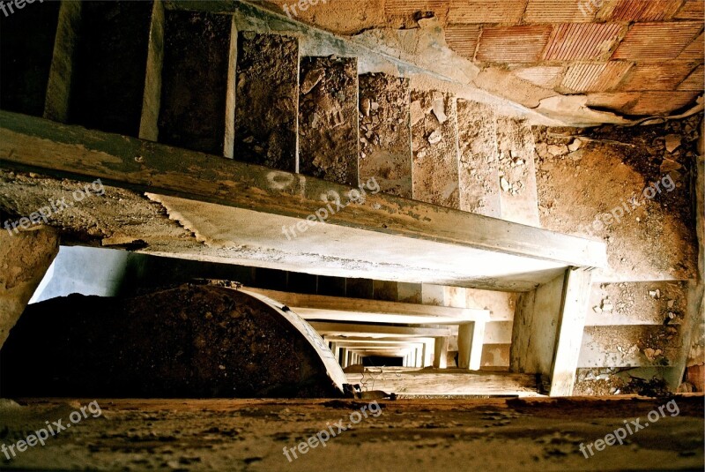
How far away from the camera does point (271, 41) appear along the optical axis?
90.4 inches

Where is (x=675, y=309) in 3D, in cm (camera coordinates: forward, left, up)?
(379, -312, -71)

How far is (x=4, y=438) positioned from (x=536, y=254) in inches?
89.5

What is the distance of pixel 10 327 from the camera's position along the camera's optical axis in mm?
1590

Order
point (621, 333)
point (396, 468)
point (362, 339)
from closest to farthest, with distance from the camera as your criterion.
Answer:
point (396, 468) < point (621, 333) < point (362, 339)

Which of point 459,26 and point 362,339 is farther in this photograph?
point 362,339

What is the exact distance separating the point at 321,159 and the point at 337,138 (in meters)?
0.16

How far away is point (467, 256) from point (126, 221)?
5.56 ft

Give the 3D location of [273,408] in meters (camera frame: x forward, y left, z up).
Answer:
(1.38, 0.28, -0.60)

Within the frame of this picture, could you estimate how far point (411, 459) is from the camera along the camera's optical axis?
0.90 metres

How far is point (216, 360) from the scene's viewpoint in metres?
1.70

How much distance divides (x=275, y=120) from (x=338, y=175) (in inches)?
17.7

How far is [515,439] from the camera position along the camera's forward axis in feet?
3.24

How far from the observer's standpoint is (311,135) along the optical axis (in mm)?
2326

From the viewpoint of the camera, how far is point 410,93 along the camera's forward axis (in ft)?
9.32

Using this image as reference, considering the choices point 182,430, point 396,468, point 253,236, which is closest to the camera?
point 396,468

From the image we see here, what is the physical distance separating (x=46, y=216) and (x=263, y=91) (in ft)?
3.89

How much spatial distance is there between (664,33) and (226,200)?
298 centimetres

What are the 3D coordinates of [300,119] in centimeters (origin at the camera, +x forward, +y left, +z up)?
(237, 32, 70)

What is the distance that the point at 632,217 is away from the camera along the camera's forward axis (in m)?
3.62

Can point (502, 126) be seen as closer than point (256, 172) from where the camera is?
No

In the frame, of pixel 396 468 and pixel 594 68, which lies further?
pixel 594 68

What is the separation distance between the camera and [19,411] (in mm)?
1223
